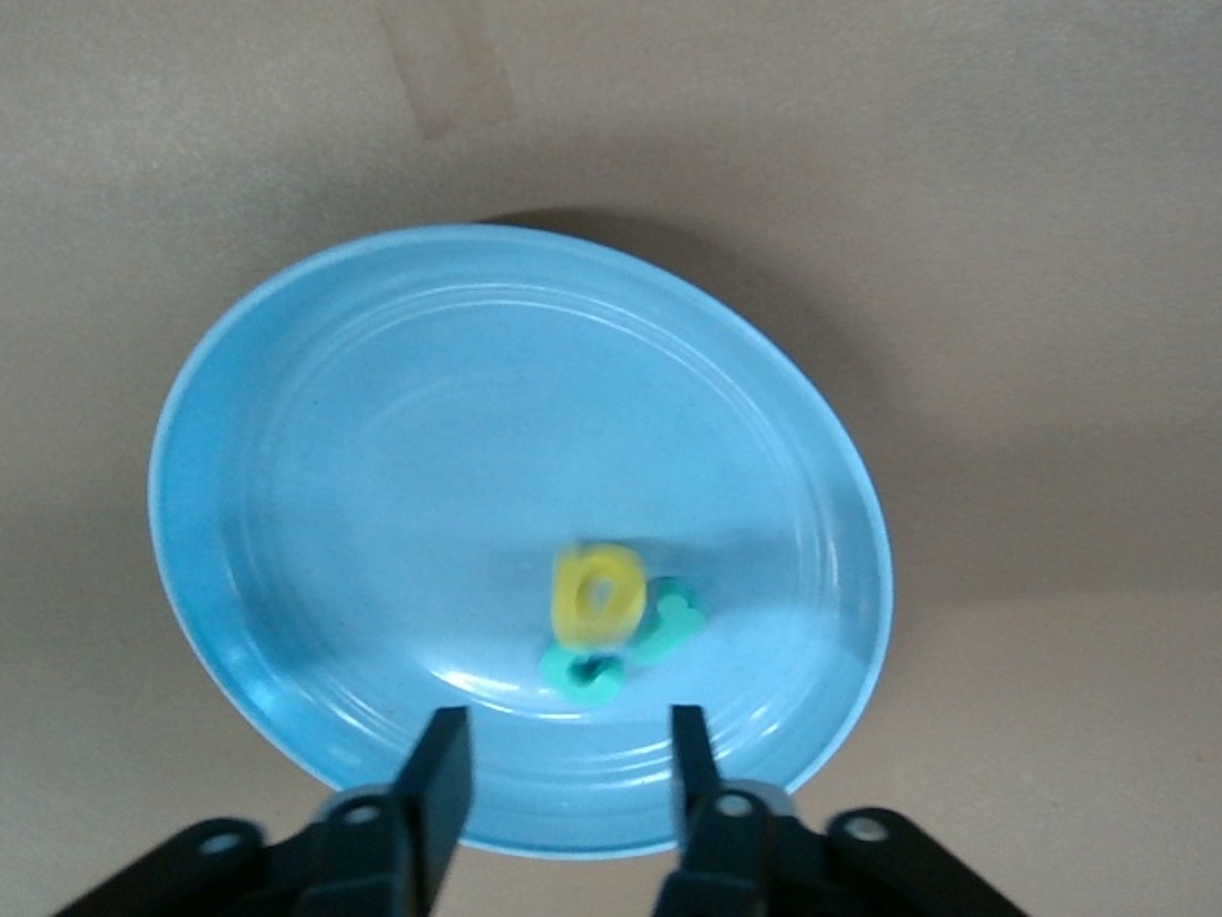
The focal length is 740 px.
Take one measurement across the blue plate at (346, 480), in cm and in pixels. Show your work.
Real size ≈ 19.0 cm
Edge pixels: (170, 390), (874, 688)
Size in the image = sqrt((874 - 170)^2 + (688 - 390)^2) = 764 px
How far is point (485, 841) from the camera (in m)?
0.238
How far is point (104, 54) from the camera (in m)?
0.168
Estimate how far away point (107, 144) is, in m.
0.177
